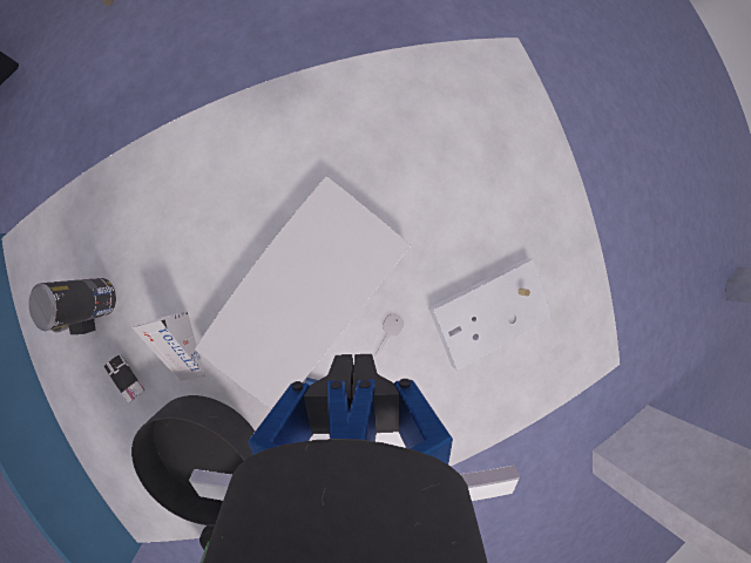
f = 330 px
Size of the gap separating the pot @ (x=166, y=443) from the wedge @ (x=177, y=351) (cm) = 2
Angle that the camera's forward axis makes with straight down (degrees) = 9
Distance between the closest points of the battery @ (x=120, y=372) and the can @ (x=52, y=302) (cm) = 6
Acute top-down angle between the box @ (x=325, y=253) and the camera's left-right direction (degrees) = 51
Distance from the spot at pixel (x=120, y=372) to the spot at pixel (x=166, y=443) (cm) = 12
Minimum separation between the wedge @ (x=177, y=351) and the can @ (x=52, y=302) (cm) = 8
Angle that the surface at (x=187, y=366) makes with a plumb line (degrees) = 49
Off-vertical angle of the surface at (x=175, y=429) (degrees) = 90
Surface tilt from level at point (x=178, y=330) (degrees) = 90
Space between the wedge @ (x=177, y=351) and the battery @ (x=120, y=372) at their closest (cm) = 6
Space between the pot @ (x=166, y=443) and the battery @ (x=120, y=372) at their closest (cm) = 3
